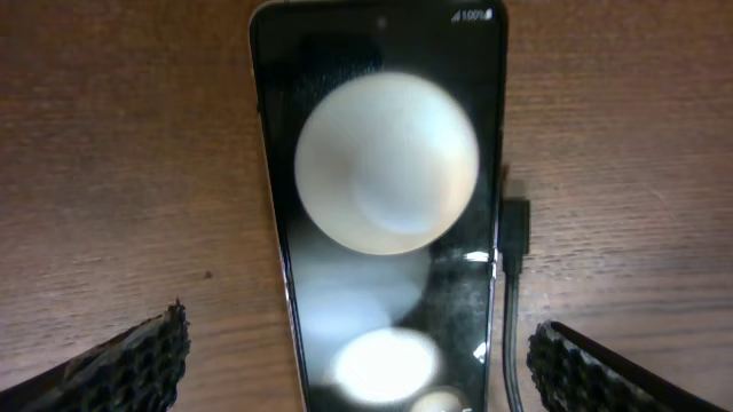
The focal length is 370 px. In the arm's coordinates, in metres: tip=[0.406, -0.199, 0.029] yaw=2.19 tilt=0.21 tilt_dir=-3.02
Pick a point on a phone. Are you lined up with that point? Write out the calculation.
Phone: pixel (393, 309)
Where the gripper would land: (353, 278)
Gap right in the image ~ 0.014 m
Gap up in the image ~ -0.013 m
Image right, in the arm's axes = (cos(yaw), sin(yaw)) = (cos(2.19), sin(2.19)) = (-0.580, 0.814)
Image up, in the arm's axes = (-sin(yaw), cos(yaw)) = (-0.814, -0.580)
Move = gap right * image right + gap up * image up = 0.014 * (-0.580, 0.814) + (-0.013) * (-0.814, -0.580) = (0.002, 0.019) m
New position = tip + move = (0.406, -0.199) + (0.002, 0.019) = (0.408, -0.180) m
Distance to move = sqrt(0.002**2 + 0.019**2) = 0.019 m
Lined up (within 0.02 m)? 0.019 < 0.02, so yes
